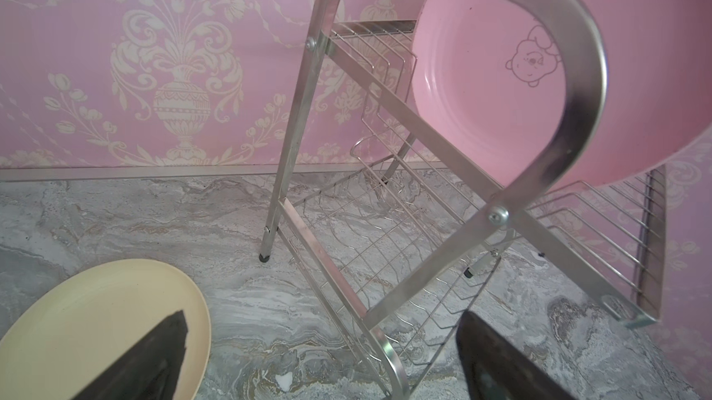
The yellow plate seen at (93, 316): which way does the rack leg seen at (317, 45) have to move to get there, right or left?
Left.
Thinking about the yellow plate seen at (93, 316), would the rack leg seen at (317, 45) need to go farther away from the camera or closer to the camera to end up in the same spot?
Farther.
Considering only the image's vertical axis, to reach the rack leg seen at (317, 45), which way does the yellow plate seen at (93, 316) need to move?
Up.
